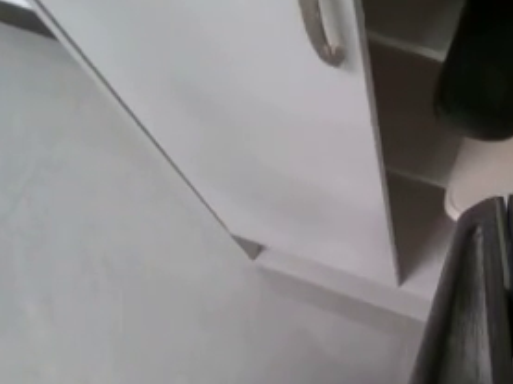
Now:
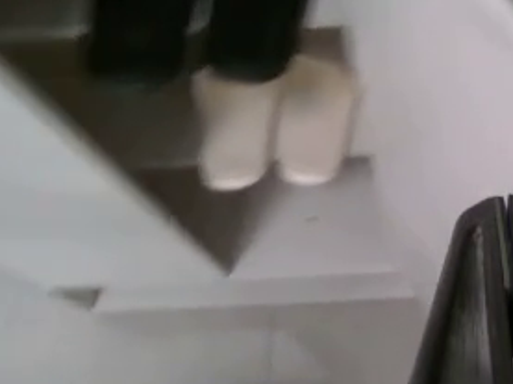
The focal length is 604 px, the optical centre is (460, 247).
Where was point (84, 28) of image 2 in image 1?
[442, 56]
